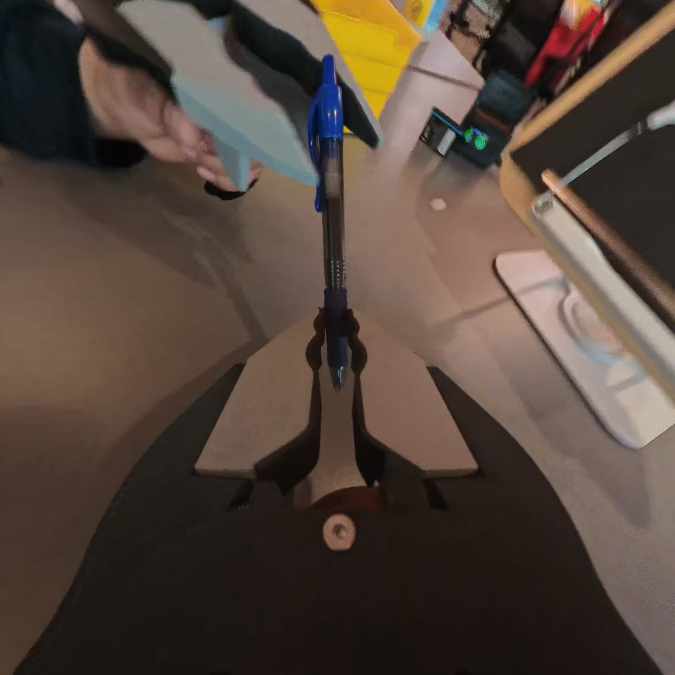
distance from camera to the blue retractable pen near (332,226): 0.12 m
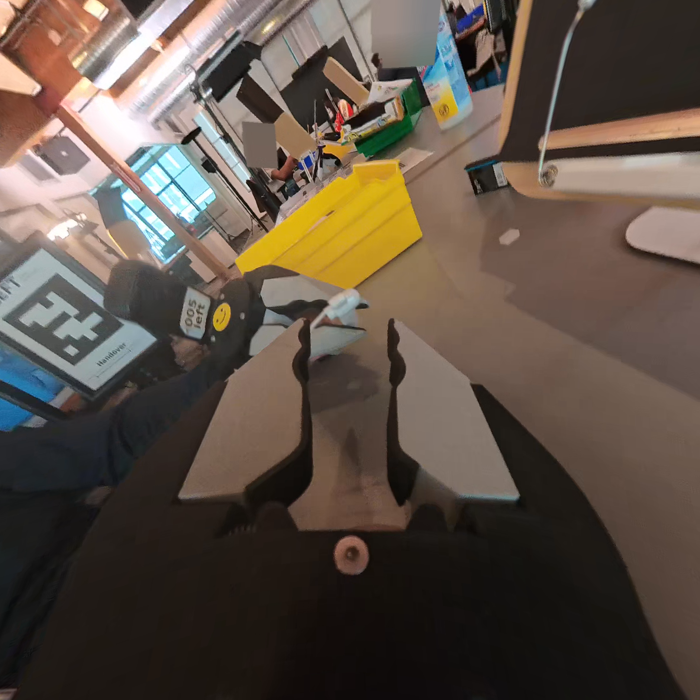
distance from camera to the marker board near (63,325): 0.65 m
